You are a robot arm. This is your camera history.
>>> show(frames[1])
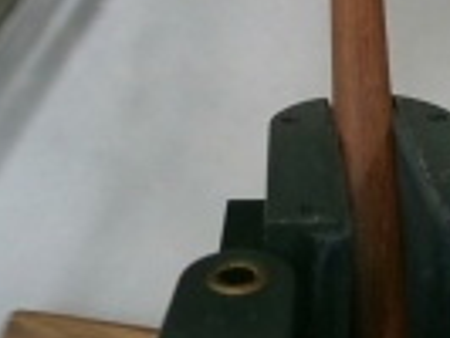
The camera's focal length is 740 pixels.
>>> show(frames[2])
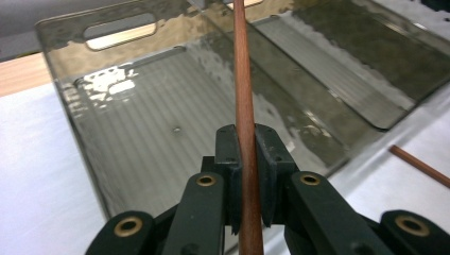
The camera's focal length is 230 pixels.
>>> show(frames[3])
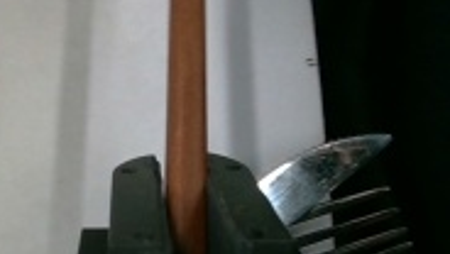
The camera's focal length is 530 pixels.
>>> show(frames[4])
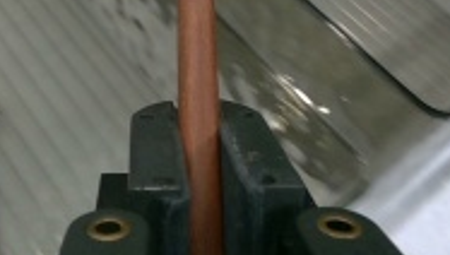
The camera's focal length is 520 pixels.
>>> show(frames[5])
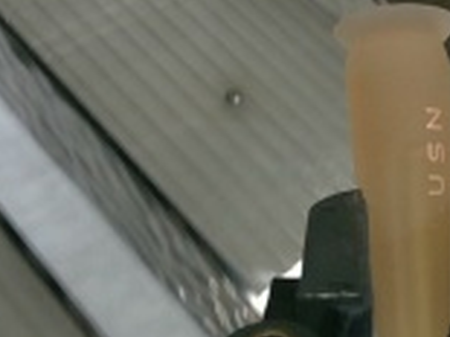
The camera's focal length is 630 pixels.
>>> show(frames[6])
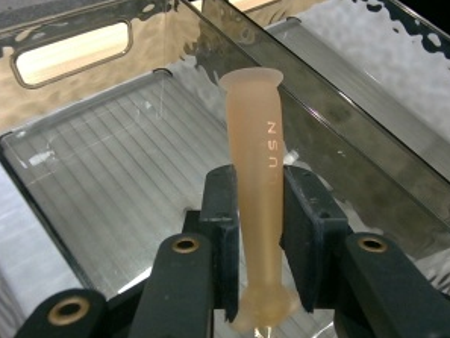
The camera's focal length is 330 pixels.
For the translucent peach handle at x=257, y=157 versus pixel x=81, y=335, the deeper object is the translucent peach handle at x=257, y=157.
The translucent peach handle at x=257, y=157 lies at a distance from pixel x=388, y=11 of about 0.292 m.
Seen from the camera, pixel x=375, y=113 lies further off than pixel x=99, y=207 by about 0.101 m.
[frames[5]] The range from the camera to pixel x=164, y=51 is 0.301 m.
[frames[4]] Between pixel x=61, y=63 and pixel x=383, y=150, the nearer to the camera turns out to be pixel x=383, y=150.
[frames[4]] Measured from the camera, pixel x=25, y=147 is 0.227 m away.
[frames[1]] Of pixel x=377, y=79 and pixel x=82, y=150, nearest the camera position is pixel x=377, y=79.
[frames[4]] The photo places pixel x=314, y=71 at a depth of 0.220 m.
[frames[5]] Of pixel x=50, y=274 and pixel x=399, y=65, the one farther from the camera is pixel x=50, y=274.
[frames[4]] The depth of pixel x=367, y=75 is 0.199 m.
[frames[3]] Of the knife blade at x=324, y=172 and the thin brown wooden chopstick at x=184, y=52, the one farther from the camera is the knife blade.
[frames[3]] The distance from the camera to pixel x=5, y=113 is 0.148 m.
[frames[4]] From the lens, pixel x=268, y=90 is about 0.192 m away.
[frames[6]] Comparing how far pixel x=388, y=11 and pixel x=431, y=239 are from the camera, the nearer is pixel x=431, y=239.
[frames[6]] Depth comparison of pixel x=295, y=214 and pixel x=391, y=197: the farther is pixel x=391, y=197.
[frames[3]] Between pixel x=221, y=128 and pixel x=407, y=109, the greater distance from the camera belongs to pixel x=407, y=109.
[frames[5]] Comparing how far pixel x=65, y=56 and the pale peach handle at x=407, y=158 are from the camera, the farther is pixel x=65, y=56.
